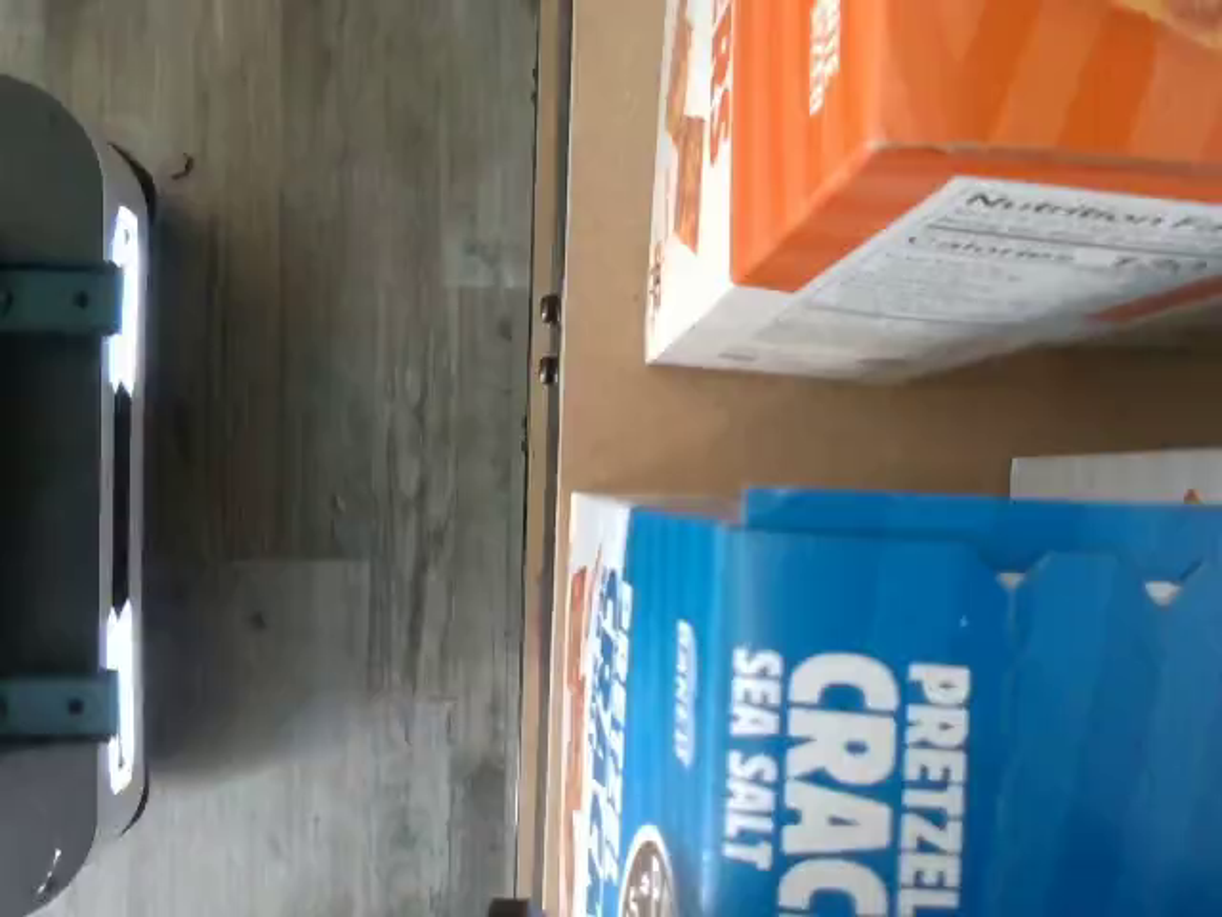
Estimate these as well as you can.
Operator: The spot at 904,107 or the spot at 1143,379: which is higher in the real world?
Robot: The spot at 904,107 is higher.
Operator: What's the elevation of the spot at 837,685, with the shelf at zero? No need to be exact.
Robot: Its height is 0.21 m.
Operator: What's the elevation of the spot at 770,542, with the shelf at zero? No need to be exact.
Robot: Its height is 0.21 m.
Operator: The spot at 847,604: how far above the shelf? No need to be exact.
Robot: It's 0.21 m up.
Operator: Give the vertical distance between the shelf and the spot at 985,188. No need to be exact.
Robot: Its height is 0.20 m.
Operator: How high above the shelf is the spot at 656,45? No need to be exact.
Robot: Its height is 0.00 m.
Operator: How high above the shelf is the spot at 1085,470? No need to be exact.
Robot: It's 0.04 m up.
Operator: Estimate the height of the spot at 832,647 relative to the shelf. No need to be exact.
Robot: It's 0.21 m up.
